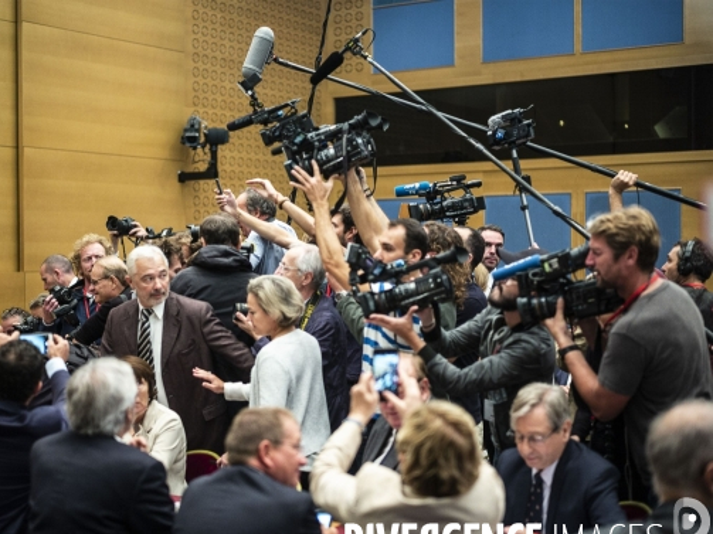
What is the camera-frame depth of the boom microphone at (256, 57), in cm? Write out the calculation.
Edges: (269, 27), (247, 89)
True size parallel to the image plane ~ 31.6 cm
Apparent size = sqrt((269 - 247)**2 + (89 - 27)**2) = 66 px
Focal length ~ 970 px
Distance from the camera = focal length * true size / apparent size = 970 * 31.6 / 66 = 464.4 cm
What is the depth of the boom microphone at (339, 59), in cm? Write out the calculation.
Edges: (311, 76), (370, 30)
True size parallel to the image plane ~ 35.5 cm
Apparent size = sqrt((370 - 311)**2 + (76 - 30)**2) = 75 px
Distance from the camera = focal length * true size / apparent size = 970 * 35.5 / 75 = 459.1 cm
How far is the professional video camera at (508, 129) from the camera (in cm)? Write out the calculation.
Edges: (487, 124), (534, 124)
True size parallel to the image plane ~ 22.4 cm
Apparent size = 534 - 487 = 47 px
Distance from the camera = focal length * true size / apparent size = 970 * 22.4 / 47 = 462.3 cm
